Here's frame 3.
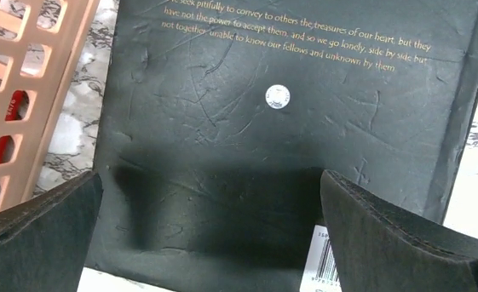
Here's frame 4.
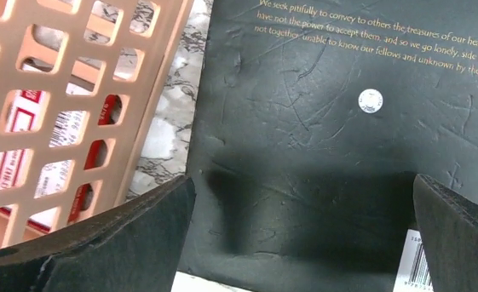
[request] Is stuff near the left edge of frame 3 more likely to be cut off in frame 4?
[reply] no
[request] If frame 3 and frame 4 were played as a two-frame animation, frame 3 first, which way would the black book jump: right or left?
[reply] right
